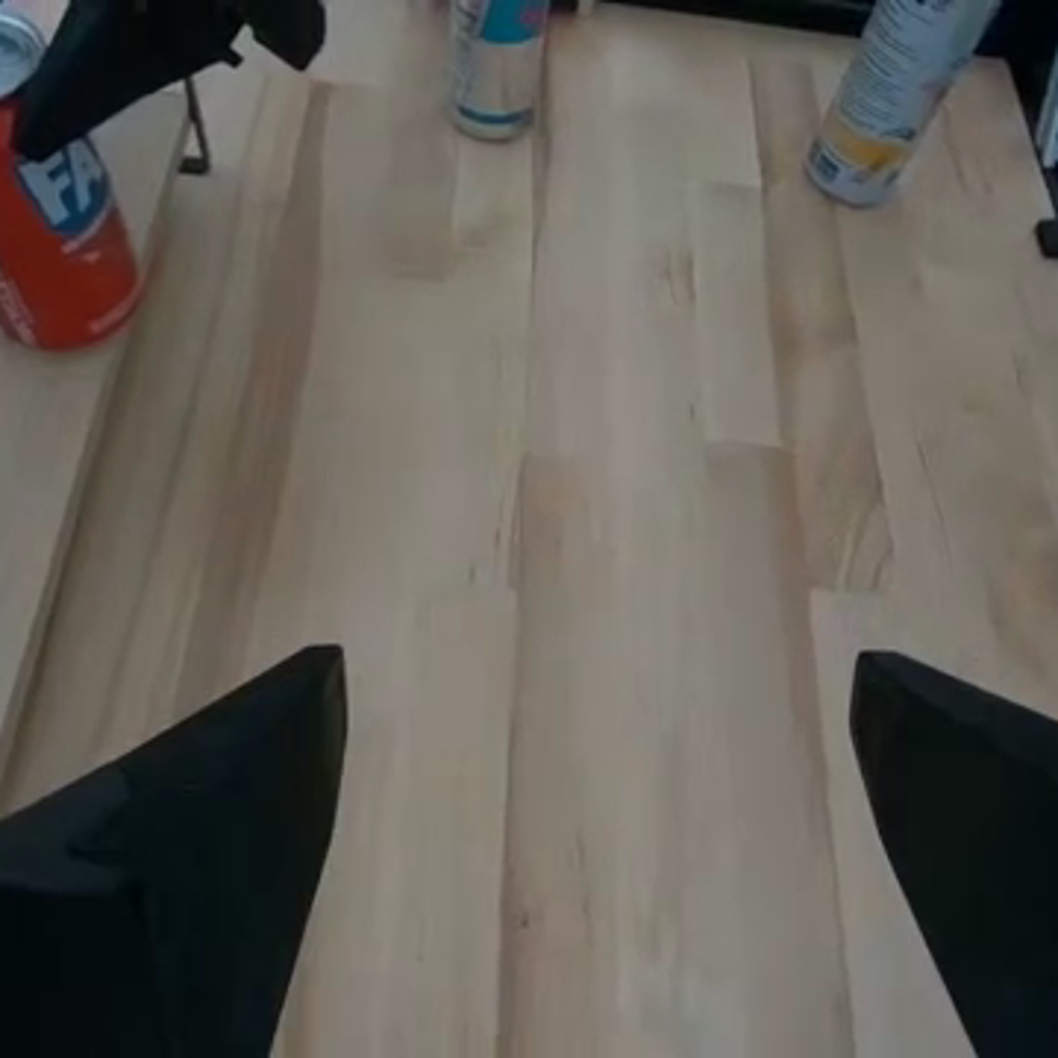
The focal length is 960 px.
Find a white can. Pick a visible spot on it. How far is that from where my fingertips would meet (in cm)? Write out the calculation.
Where the fingertips would meet: pixel (627, 705), depth ≈ 11.0 cm
White can: pixel (938, 48), depth ≈ 48.7 cm
Ahead = object depth - fingertip depth = 48.7 - 11.0 = 37.7 cm
Right of the fingertips ≈ 19.6 cm
Down from the fingertips ≈ -27.2 cm
Distance = sqrt(ahead^2 + right^2 + down^2) = sqrt(37.7^2 + 19.6^2 + (-27.2)^2) = 50.5 cm
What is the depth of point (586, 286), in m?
0.526
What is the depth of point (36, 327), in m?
0.395
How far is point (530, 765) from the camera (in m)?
0.398
